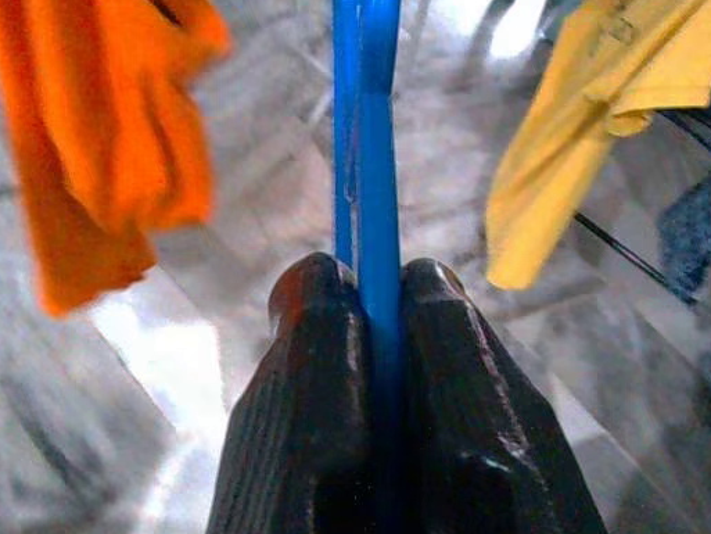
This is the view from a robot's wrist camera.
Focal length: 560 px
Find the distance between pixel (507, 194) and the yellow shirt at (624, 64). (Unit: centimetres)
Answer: 30.8 cm
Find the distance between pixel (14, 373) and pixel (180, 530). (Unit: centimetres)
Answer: 33.0 cm
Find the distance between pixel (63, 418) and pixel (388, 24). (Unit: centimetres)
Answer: 84.5 cm
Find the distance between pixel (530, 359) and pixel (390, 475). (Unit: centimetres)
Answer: 99.3 cm
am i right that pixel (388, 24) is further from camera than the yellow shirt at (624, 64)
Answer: no
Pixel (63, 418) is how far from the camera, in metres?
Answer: 0.778 m
